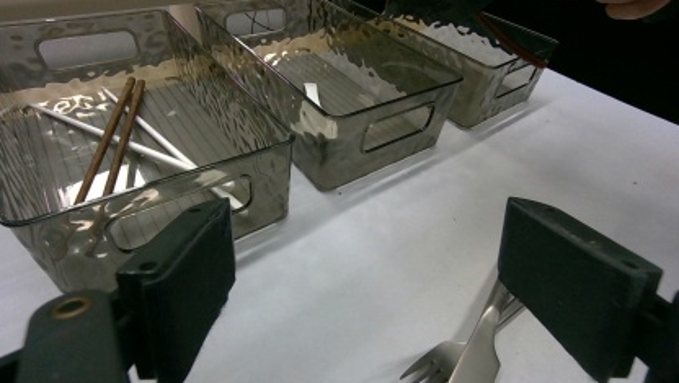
Need depth of the point at column 333, row 20 from the camera. Give it in m.
0.442 m
Let me know the depth of the point at column 296, row 26. Give it in m.
0.473 m
delta depth the point at column 658, row 235 vs the point at column 170, row 333 (m)?
0.251 m
which one closer to camera, the point at column 642, row 184 or the point at column 490, row 333?
the point at column 490, row 333
Depth to the point at column 487, row 232, please. Give it in m.
0.294 m
Report the point-to-point distance between the point at column 642, row 184 and the point at column 487, row 232. Give it in m.
0.212 m
